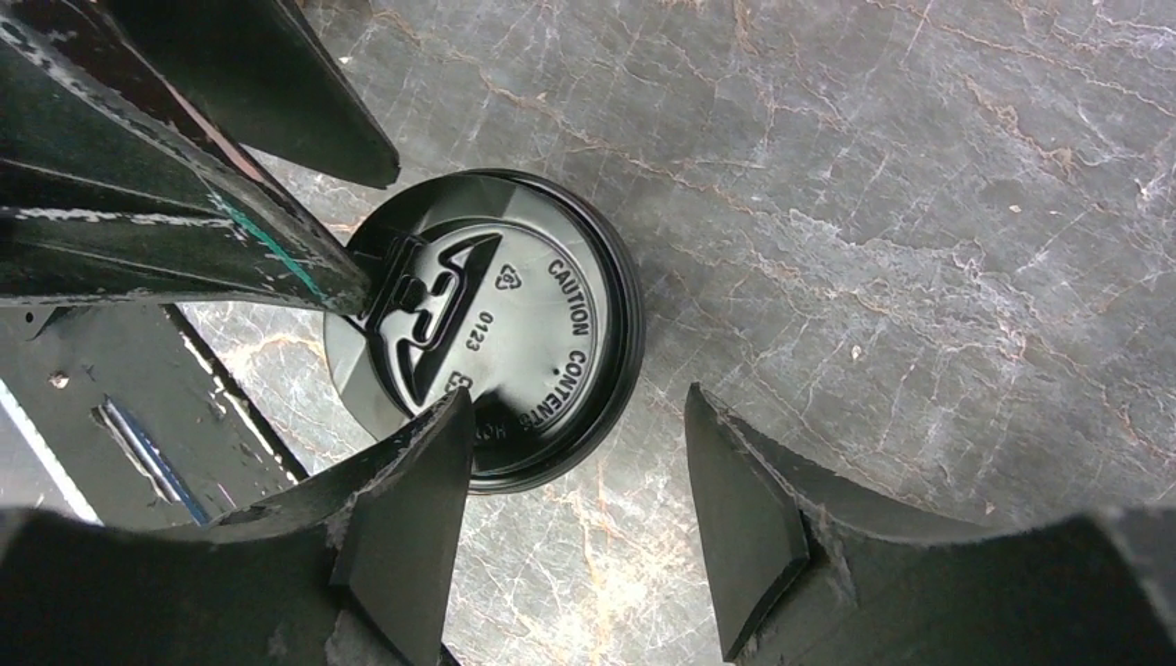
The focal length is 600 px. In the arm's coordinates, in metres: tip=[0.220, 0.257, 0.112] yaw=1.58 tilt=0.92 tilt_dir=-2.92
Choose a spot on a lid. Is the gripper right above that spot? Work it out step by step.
Lid: at (504, 315)
Going straight down, the gripper lands at: (578, 402)
Error right in the image ≈ -0.020 m
Error up in the image ≈ 0.022 m
Image right, in the arm's axes = (cos(yaw), sin(yaw)) = (cos(1.58), sin(1.58)) = (-0.009, 1.000)
Image up, in the arm's axes = (-sin(yaw), cos(yaw)) = (-1.000, -0.009)
Move = error right · image right + error up · image up = -0.020 · (-0.009, 1.000) + 0.022 · (-1.000, -0.009) = (-0.022, -0.020) m
New position = tip + move = (0.220, 0.257) + (-0.022, -0.020) = (0.198, 0.237) m
Length of the move = √((-0.022)² + (-0.020)²) = 0.030 m
Lined up (within 0.02 m)? 0.030 ≥ 0.02, so no
